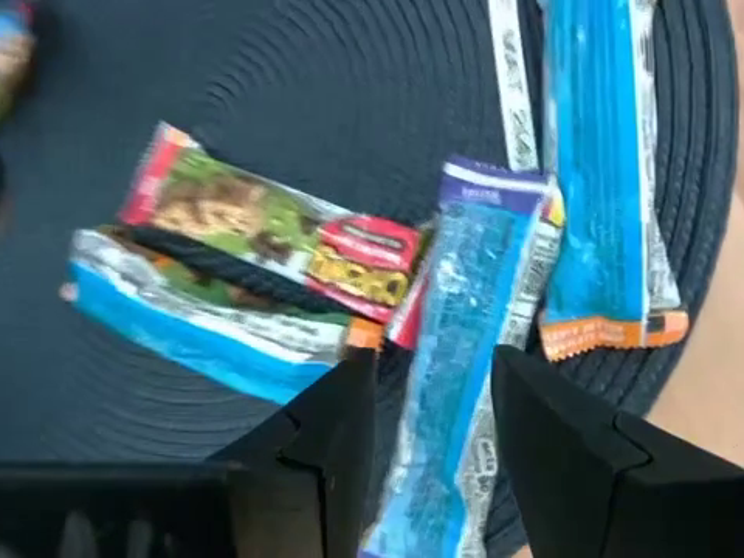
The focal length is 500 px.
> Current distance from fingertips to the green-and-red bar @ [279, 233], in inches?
~3.4 inches
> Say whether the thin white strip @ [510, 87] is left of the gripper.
No
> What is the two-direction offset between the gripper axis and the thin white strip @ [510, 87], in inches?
Right by 1.2 inches; up by 2.4 inches
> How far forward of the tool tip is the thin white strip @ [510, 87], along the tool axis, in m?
~0.093 metres
